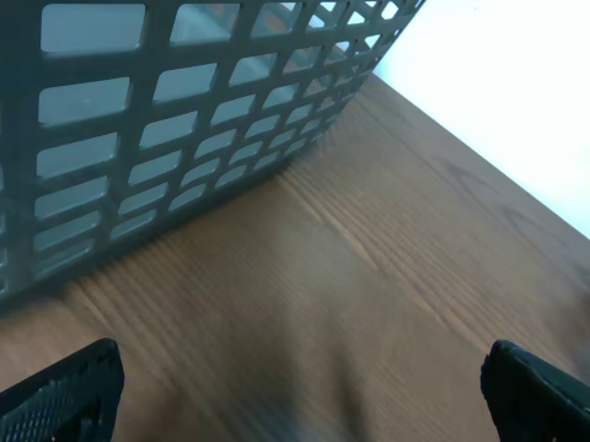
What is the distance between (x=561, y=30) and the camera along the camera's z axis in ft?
1.53

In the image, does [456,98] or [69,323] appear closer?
[69,323]

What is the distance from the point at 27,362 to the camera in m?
0.19

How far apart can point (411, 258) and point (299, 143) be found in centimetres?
14.9

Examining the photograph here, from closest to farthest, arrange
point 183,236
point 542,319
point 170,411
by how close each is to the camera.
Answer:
point 170,411
point 183,236
point 542,319

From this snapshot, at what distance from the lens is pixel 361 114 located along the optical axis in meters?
0.50

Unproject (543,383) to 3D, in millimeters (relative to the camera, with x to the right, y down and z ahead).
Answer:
(46, 30, 72)

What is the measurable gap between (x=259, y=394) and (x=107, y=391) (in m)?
0.15

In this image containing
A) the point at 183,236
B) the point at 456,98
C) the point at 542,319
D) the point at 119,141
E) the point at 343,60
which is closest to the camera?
the point at 119,141

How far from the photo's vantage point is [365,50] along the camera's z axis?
248mm

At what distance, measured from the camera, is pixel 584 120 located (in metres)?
0.49

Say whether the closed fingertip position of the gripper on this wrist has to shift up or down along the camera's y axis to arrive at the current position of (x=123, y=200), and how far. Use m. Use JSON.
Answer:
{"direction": "up", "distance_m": 0.043}

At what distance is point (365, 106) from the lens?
0.52 m

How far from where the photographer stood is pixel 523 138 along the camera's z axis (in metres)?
0.54

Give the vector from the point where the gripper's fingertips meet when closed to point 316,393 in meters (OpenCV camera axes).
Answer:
(0.013, 0.071, 0.147)

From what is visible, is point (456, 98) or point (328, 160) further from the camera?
point (456, 98)

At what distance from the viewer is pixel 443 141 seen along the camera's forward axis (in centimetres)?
55.6

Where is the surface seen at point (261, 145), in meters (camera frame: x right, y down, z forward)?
(-0.021, -0.046, 0.245)

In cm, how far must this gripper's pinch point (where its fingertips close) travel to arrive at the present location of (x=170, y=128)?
11.6

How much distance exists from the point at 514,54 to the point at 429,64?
4.27 inches

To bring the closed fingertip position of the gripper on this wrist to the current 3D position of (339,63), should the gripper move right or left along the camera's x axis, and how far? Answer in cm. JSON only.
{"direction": "right", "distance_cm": 2.5}

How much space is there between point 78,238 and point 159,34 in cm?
10.3

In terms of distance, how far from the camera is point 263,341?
24.9 cm

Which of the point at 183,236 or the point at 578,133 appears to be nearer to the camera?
the point at 183,236

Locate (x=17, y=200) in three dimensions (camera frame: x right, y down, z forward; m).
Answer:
(-0.087, -0.006, 0.125)

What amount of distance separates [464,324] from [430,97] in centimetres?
37.1

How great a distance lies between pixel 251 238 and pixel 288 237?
32 mm
